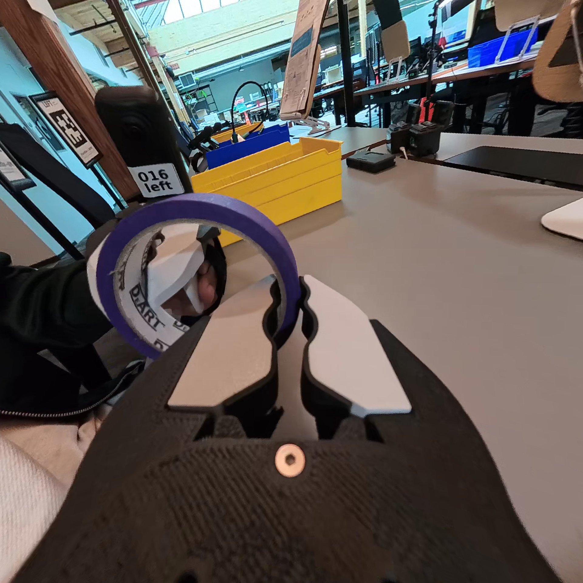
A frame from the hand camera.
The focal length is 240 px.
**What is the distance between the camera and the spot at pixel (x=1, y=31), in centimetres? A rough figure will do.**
379 cm

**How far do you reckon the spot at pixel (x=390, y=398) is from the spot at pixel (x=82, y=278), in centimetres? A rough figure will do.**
39 cm

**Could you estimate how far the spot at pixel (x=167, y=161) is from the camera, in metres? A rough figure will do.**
0.21 m

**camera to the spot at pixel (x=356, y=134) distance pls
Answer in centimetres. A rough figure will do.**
90 cm

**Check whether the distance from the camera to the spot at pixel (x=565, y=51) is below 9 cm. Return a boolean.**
false

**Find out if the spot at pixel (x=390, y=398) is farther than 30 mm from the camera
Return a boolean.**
true

